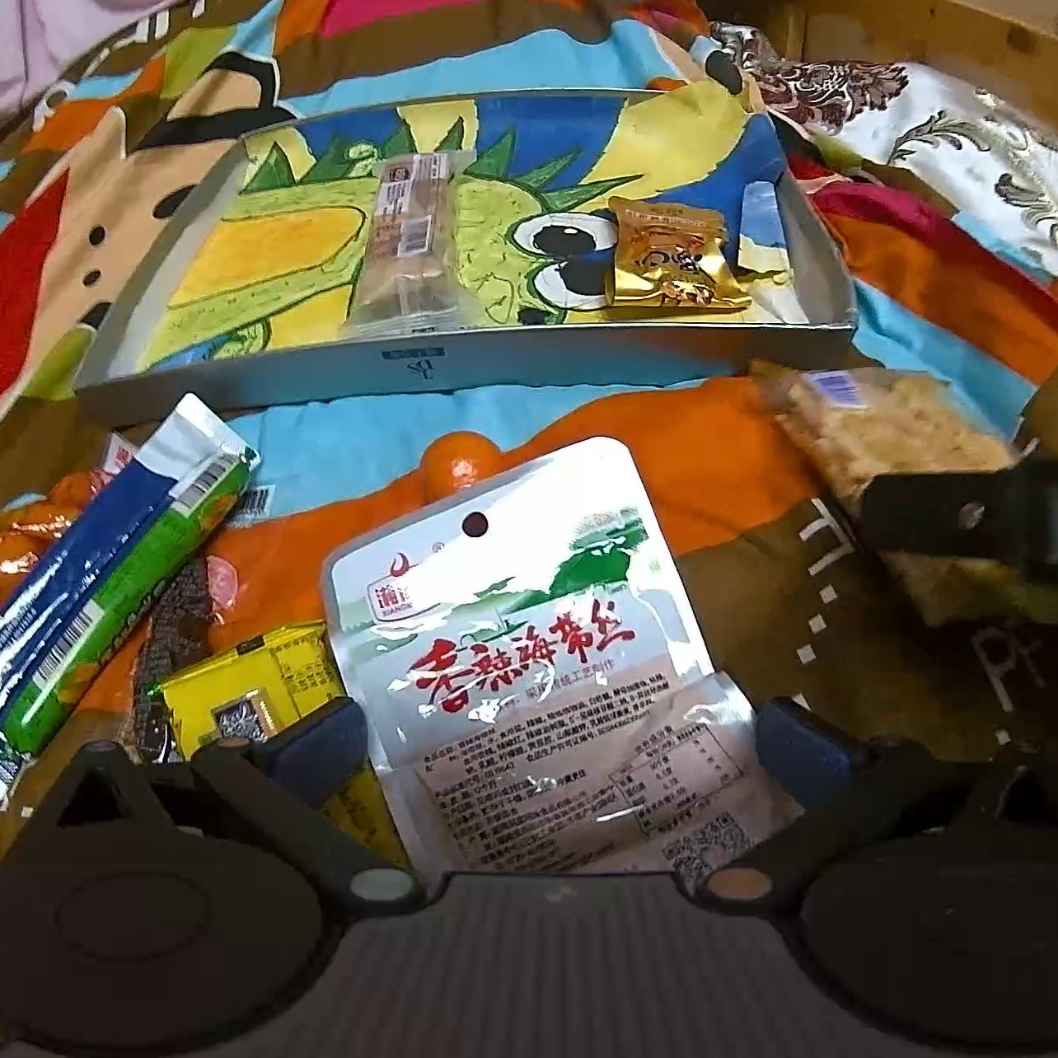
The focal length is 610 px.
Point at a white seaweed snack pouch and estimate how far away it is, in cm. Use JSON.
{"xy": [526, 663], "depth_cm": 14.9}
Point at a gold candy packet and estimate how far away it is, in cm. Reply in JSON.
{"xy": [674, 259], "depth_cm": 24.7}
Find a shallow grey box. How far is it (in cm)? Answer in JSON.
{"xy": [476, 375], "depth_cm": 22.4}
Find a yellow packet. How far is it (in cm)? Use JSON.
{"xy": [245, 688], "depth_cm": 14.6}
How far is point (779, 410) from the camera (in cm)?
19.0
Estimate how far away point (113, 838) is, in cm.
5.5
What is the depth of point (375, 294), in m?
0.227
